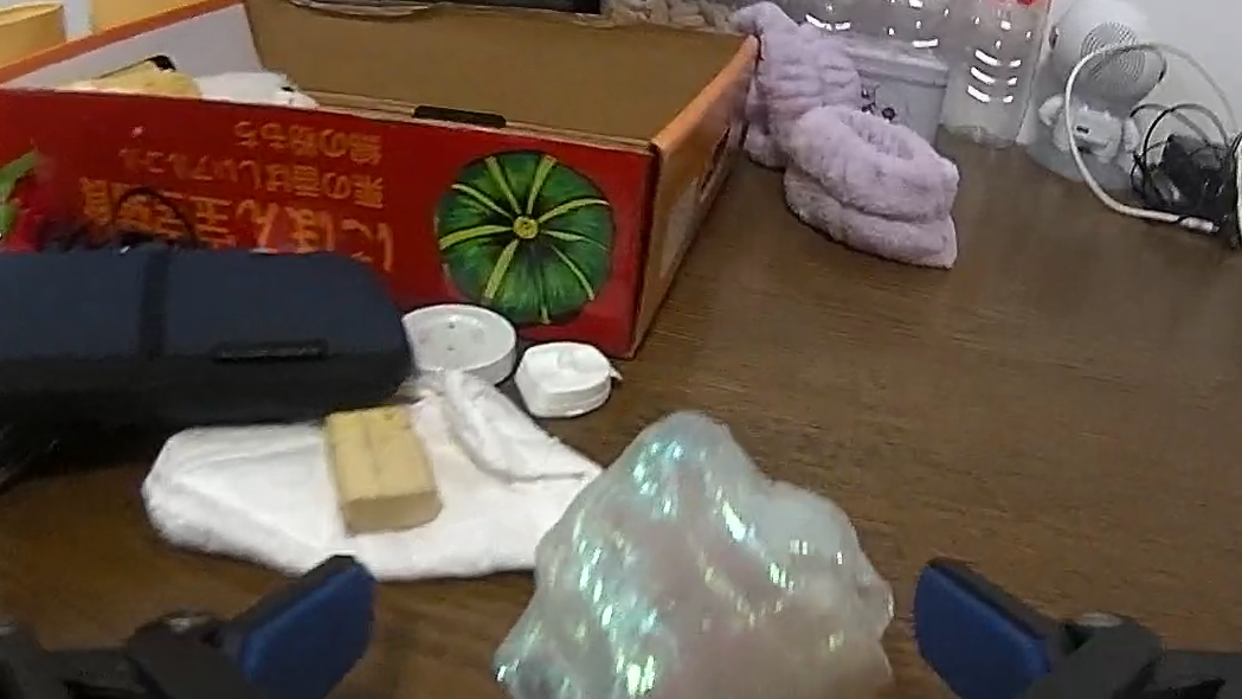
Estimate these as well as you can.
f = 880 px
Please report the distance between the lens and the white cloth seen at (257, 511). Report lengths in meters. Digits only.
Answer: 0.187
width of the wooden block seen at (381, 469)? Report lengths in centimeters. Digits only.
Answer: 2.4
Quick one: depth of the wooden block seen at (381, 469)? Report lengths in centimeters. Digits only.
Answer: 19.5
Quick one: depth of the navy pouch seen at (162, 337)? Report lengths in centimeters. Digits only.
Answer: 19.5
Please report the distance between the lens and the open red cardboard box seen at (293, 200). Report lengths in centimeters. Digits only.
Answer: 28.1
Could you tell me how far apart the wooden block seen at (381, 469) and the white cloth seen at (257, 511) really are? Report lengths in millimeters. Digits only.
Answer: 31
